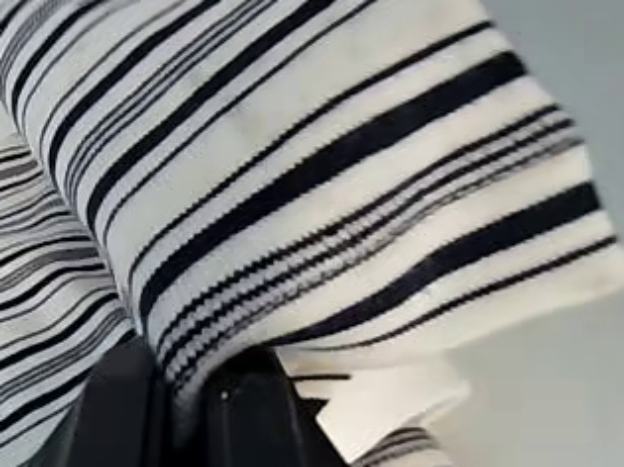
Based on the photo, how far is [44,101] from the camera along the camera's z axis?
11.6 centimetres

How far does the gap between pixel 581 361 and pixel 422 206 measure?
6.3 cm

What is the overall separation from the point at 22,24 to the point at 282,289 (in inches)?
3.82

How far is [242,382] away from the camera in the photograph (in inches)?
2.73

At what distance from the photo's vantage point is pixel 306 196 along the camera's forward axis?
3.34 inches

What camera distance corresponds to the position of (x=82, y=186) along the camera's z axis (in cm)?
10.1

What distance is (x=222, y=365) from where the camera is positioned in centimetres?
7.2

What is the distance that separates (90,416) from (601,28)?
210 millimetres

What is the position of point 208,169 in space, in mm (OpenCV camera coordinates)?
(-15, -9, 87)

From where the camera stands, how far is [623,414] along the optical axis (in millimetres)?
131

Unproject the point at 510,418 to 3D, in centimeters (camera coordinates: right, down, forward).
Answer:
(4.1, 3.9, 13.1)

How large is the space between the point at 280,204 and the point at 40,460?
0.144ft

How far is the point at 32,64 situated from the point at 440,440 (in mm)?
117

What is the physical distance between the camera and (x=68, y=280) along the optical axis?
146 mm

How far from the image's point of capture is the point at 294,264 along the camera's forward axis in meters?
0.08

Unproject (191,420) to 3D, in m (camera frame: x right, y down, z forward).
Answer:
(-0.014, 0.023, 0.069)

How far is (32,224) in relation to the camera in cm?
17.4
